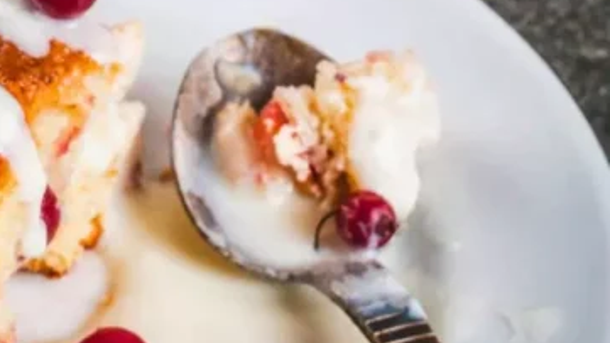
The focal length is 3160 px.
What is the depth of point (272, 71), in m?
0.528
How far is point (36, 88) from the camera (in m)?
0.496
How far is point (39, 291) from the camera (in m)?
0.511
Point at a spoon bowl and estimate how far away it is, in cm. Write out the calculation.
Location: (195, 134)
Opposite edges: (235, 262), (237, 34)
Apparent size = √((237 - 235)² + (262 - 34)²) = 228 px
Real size ≈ 3.8 cm
Depth = focal length × real size / apparent size = 3160 × 3.8 / 228 = 52.7 cm
